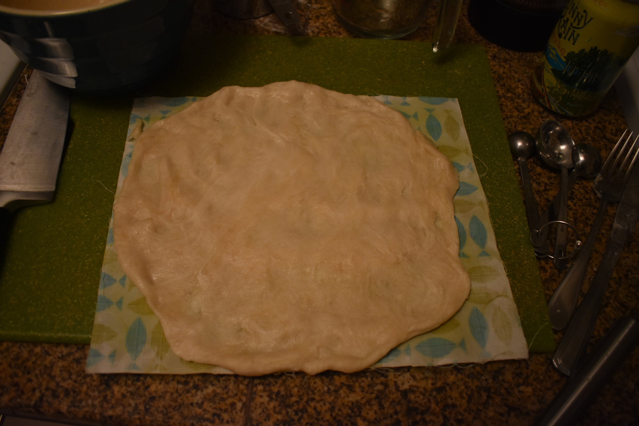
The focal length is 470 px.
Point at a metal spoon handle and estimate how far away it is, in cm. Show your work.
Position in the image: (586, 314)
Endpoints: (561, 371), (618, 241)
Span in pixels = √((618 − 561)² + (371 − 241)²) = 142 px
Actual span ≈ 9.0 cm
Depth = focal length × actual span ÷ span in pixels = 470 × 9.0 ÷ 142 = 29.8 cm
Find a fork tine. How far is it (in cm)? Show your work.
Position in the image: (620, 158)
Endpoints: (612, 178), (632, 132)
Span in pixels = √((632 − 612)² + (178 − 132)²) = 50 px
Actual span ≈ 3.7 cm
Depth = focal length × actual span ÷ span in pixels = 470 × 3.7 ÷ 50 = 34.8 cm
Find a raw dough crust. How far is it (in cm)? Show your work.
Position in the image: (290, 229)
Endpoints: (116, 209), (456, 250)
Span in pixels = √((456 − 116)² + (250 − 209)²) = 342 px
Actual span ≈ 22.7 cm
Depth = focal length × actual span ÷ span in pixels = 470 × 22.7 ÷ 342 = 31.2 cm
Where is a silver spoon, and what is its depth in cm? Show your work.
Position in the image: (561, 160)
Endpoints: (554, 120), (563, 268)
Span in pixels = √((563 − 554)² + (268 − 120)²) = 148 px
Actual span ≈ 11.4 cm
Depth = focal length × actual span ÷ span in pixels = 470 × 11.4 ÷ 148 = 36.2 cm
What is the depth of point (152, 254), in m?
0.31
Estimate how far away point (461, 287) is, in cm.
30.6
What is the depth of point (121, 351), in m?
0.29
